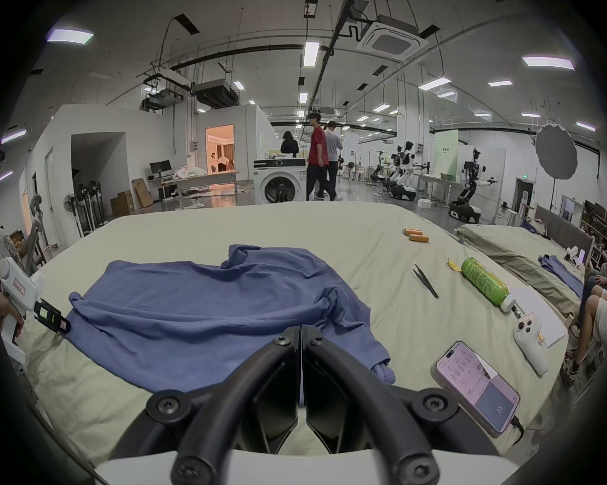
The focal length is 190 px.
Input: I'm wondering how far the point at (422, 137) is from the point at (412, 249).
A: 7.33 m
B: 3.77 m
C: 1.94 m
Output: A
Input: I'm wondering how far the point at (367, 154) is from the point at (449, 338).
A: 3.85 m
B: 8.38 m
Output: B
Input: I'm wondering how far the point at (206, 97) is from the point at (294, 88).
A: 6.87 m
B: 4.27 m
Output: B
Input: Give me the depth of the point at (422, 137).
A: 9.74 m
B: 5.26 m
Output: B
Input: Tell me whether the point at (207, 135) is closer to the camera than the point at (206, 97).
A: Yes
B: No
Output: B
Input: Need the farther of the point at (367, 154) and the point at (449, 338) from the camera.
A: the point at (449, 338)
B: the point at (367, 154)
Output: B
